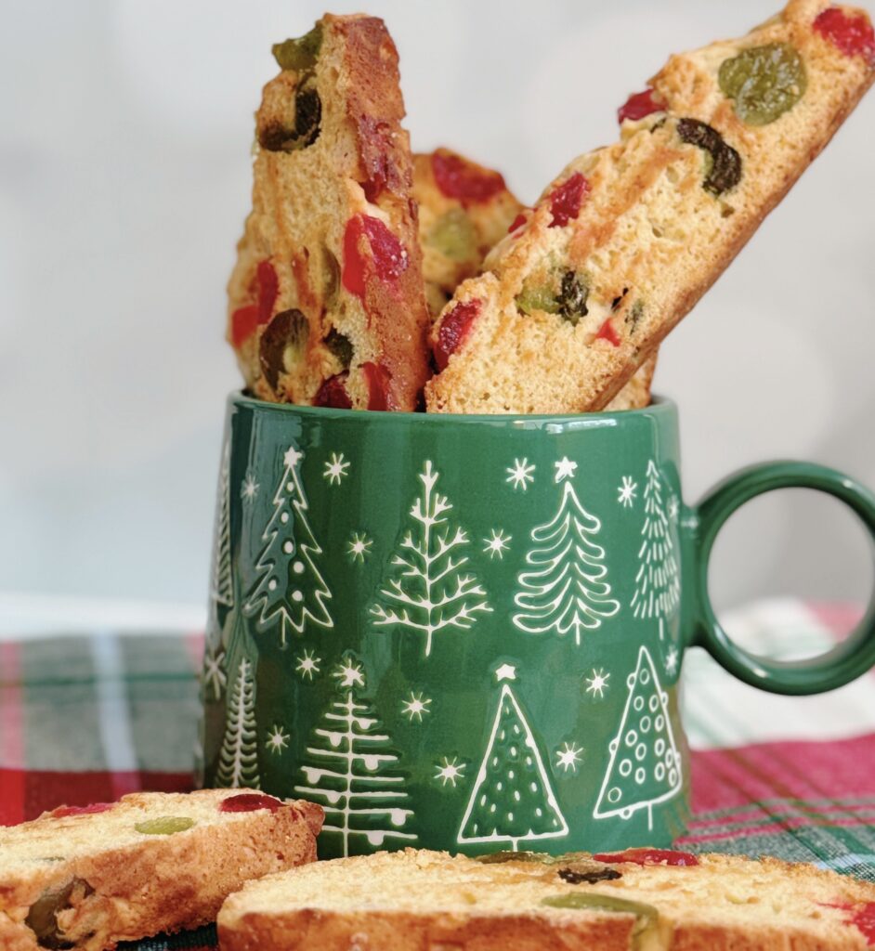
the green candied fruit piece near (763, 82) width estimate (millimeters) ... 15
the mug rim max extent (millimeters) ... 81
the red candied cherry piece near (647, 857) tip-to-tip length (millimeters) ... 19
